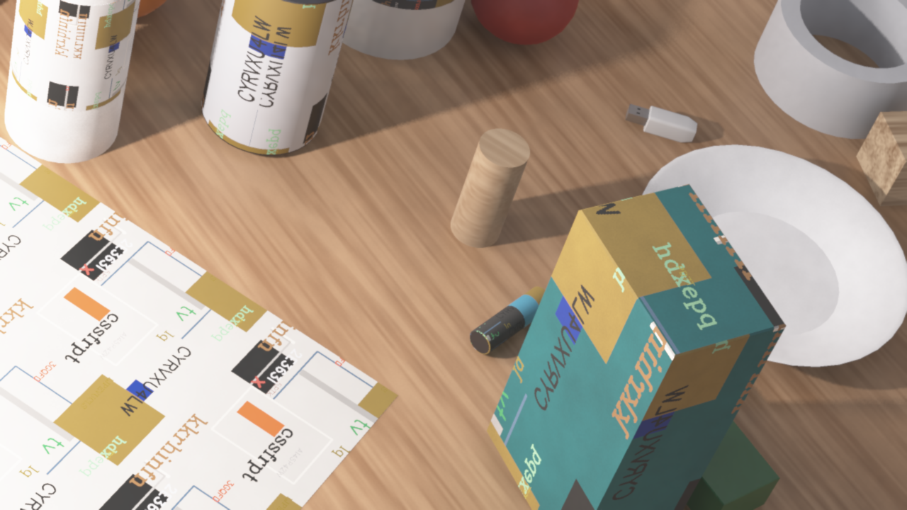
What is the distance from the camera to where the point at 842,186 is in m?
1.22

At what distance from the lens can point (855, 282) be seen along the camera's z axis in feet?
3.92

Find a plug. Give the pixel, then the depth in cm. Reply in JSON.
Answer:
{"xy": [662, 122], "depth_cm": 123.7}

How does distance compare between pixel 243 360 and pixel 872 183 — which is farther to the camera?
pixel 872 183

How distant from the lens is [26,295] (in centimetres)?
106.6

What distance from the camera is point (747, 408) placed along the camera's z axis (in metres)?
1.13

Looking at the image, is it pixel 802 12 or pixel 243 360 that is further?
pixel 802 12

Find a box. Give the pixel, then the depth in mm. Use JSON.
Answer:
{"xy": [633, 359], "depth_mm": 938}

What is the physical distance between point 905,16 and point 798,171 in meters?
0.14

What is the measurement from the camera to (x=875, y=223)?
121.1 centimetres

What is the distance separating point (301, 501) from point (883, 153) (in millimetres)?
428

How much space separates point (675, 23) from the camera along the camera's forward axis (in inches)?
51.72

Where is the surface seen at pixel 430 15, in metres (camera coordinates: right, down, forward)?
(-0.013, -0.135, 1.216)

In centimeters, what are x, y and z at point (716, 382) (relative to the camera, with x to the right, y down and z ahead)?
(11.6, 5.7, 94.9)

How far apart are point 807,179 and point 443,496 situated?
1.039 feet

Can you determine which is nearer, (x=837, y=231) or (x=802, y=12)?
(x=837, y=231)

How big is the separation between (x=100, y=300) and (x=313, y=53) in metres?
0.17

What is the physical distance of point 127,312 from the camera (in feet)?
3.52

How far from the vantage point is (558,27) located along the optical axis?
1.24 metres
